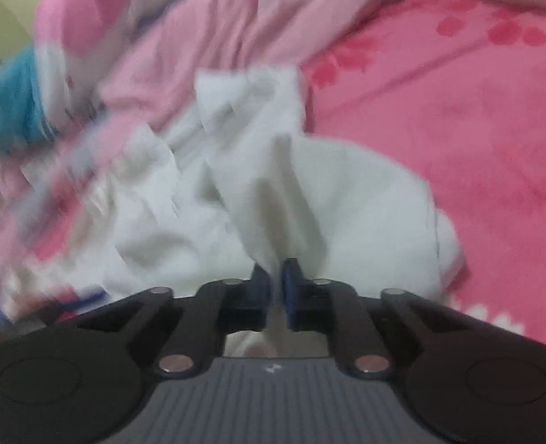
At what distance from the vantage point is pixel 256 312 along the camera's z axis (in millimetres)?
93

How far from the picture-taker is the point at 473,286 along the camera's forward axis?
0.499 ft

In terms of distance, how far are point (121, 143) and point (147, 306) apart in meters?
0.58

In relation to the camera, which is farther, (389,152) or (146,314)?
(389,152)

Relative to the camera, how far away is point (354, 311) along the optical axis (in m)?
0.08

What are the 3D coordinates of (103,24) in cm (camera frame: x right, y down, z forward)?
(-33.6, -37.9, 50.4)

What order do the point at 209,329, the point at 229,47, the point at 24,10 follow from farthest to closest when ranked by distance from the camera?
the point at 24,10 > the point at 229,47 > the point at 209,329

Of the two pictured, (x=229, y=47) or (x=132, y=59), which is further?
(x=132, y=59)

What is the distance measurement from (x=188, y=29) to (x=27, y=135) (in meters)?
0.55

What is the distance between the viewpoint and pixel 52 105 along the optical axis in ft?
1.98

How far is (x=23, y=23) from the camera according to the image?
1381 millimetres

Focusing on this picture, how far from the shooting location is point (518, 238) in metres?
0.15

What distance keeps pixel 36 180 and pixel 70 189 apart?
17.7 cm

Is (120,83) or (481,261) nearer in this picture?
(481,261)

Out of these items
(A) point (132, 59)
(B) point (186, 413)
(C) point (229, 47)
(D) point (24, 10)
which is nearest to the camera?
(B) point (186, 413)

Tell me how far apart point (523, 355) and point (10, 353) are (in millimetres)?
110

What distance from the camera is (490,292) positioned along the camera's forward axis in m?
0.14

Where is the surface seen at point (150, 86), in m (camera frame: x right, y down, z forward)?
(-0.225, -0.245, 0.543)

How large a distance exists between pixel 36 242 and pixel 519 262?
884mm

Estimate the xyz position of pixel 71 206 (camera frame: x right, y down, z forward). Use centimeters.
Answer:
(-48.1, -3.0, 68.9)

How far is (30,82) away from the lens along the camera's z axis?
61.1cm

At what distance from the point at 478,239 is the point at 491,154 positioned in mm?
74

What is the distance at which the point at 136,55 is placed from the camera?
555 mm
